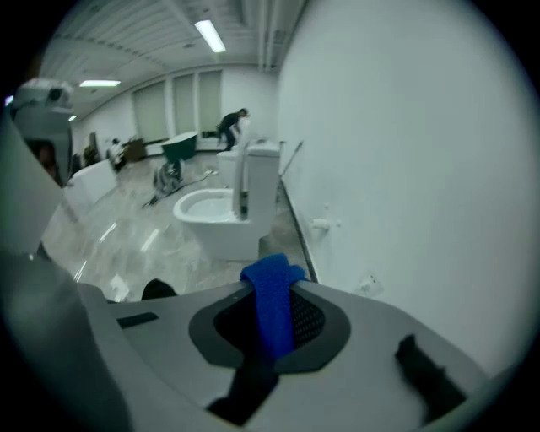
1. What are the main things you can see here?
I can see a white toilet, a blue cloth, a dark green tub-like object, a person in dark clothes, windows and ceiling lights.
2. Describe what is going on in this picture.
The view looks across a bright room with a shiny floor, white walls and long ceiling lights. A white toilet with its lid raised stands near the wall on the right, and someone in dark clothes is bending over behind it. A blue cloth hangs from the grey equipment in the foreground.
3. Calculate the distance from point x=288, y=224 to the toilet at x=220, y=210.
74.2 cm
